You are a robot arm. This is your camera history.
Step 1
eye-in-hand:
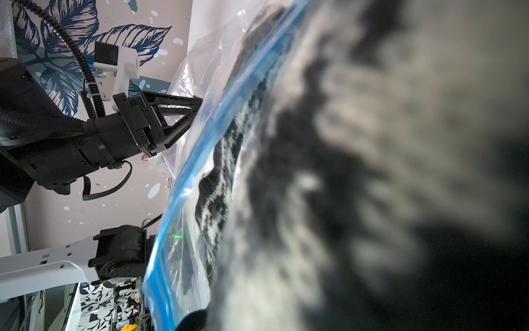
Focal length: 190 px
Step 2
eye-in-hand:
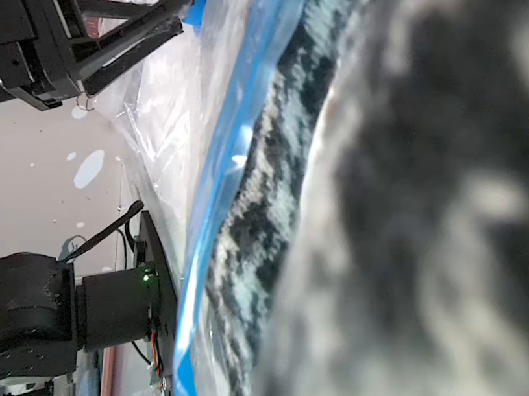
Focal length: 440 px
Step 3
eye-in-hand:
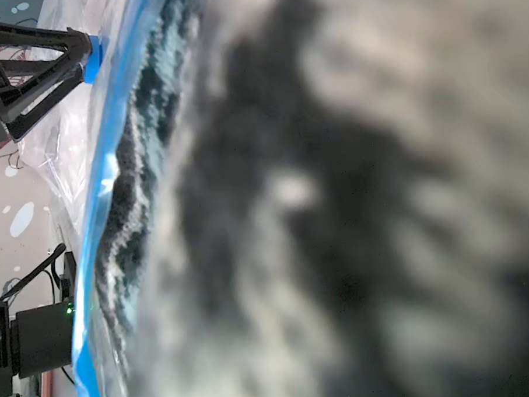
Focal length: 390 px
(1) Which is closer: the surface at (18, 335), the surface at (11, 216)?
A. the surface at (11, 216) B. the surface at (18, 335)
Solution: B. the surface at (18, 335)
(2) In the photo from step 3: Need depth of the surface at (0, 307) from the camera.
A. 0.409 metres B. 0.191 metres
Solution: A. 0.409 metres
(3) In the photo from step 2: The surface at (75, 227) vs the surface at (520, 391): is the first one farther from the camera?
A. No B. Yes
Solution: B. Yes
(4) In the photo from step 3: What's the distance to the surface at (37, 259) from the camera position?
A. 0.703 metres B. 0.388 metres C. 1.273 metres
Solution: A. 0.703 metres
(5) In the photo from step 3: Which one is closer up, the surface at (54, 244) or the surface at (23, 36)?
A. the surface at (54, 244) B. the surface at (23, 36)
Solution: B. the surface at (23, 36)
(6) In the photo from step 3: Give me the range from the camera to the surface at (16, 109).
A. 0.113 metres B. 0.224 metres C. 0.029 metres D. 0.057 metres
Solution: B. 0.224 metres
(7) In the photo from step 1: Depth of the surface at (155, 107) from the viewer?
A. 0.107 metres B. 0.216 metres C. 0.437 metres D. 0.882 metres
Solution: B. 0.216 metres
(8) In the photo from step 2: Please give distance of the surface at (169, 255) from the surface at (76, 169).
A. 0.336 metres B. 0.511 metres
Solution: A. 0.336 metres
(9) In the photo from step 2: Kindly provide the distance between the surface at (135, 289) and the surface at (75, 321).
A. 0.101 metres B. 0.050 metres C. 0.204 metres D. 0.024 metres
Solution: B. 0.050 metres
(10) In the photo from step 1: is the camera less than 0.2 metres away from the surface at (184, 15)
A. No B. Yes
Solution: A. No
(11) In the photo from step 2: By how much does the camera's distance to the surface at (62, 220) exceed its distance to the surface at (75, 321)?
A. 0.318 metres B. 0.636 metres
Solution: A. 0.318 metres
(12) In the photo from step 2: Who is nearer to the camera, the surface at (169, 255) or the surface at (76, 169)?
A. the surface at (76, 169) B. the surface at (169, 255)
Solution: B. the surface at (169, 255)
